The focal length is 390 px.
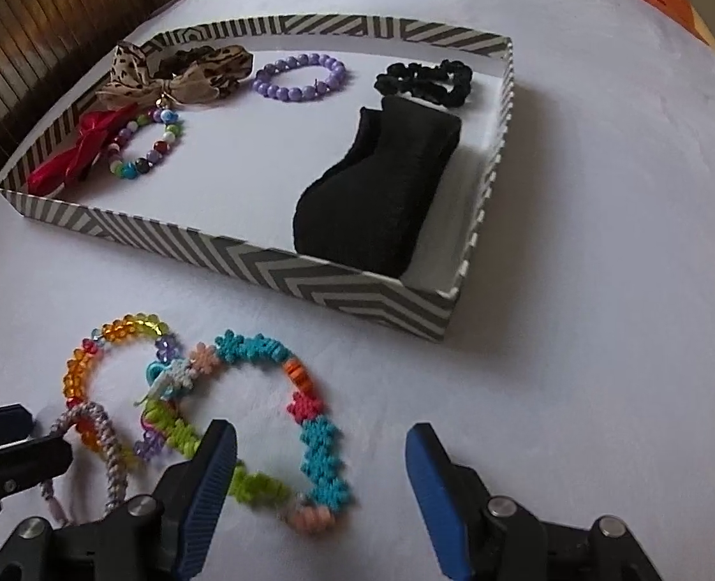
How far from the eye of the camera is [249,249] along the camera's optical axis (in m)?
0.14

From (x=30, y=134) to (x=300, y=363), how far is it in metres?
0.44

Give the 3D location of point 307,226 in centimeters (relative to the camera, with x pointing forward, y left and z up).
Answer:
(15.5, 2.0, 2.6)

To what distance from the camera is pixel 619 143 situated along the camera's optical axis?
0.21m

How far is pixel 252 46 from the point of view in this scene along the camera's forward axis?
297mm

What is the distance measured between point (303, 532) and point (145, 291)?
5.33 inches

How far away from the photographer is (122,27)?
0.46 m

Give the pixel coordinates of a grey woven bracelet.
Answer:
(112,455)

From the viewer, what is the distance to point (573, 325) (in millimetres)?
150

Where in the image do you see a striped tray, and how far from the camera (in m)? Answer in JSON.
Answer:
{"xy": [374, 289], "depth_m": 0.132}

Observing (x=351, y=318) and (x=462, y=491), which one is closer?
(x=462, y=491)

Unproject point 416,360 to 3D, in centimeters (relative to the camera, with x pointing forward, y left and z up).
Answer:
(14.8, -2.3, -2.6)

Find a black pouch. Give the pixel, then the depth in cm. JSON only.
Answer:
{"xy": [380, 194], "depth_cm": 14.8}

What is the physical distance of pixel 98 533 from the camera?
55 millimetres

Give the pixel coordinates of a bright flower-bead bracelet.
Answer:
[323,455]

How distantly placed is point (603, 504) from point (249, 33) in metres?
0.40

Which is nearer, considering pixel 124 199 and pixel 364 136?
pixel 364 136

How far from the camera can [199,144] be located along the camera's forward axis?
0.23 metres

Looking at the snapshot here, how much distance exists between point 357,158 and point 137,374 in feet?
0.46

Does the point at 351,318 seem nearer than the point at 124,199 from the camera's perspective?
Yes

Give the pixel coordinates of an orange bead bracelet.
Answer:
(77, 369)

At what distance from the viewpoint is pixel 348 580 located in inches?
4.23
